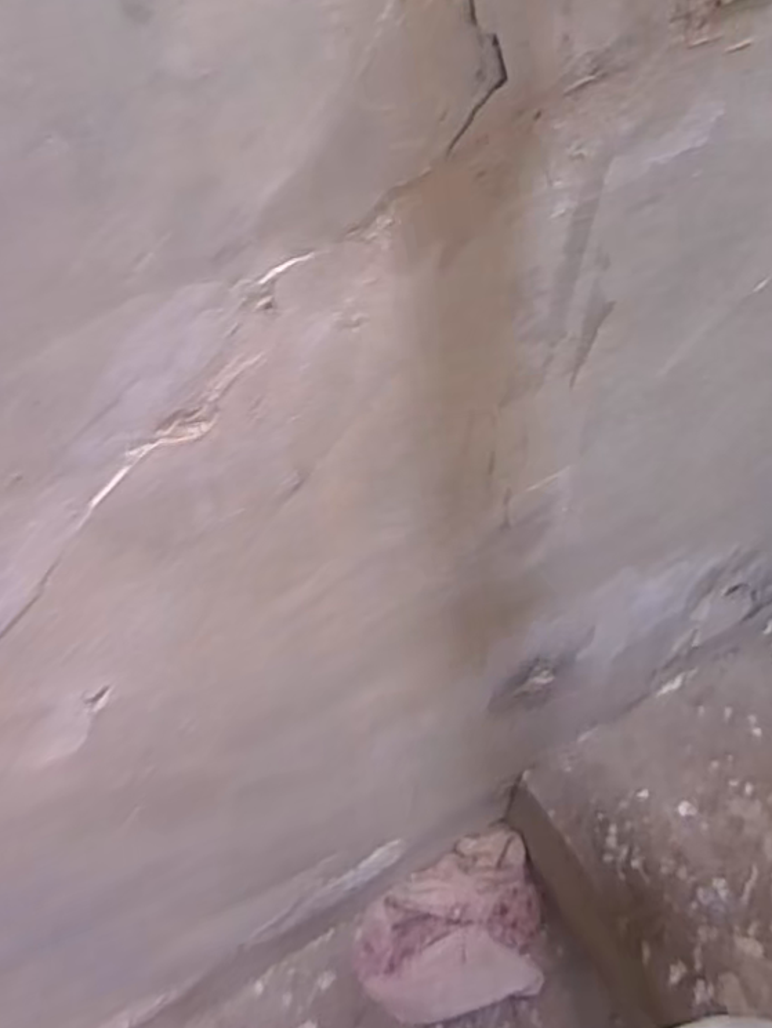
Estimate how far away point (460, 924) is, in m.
1.150
